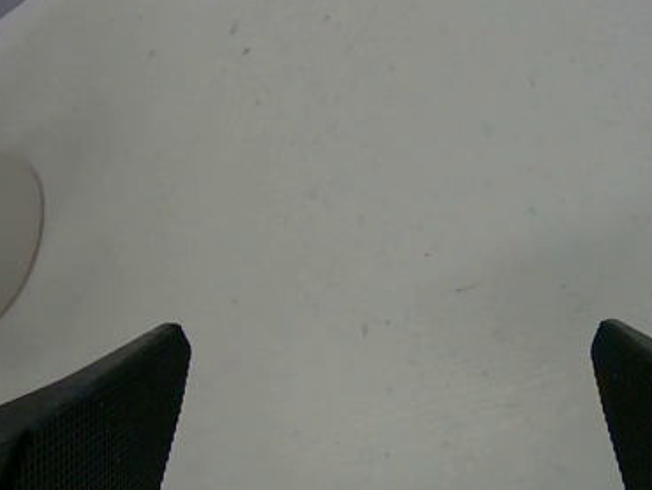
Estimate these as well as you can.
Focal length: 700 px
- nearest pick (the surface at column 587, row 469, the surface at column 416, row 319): The surface at column 587, row 469.
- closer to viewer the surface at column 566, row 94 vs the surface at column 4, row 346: The surface at column 566, row 94.
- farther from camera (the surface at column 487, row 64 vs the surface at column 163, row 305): The surface at column 163, row 305.
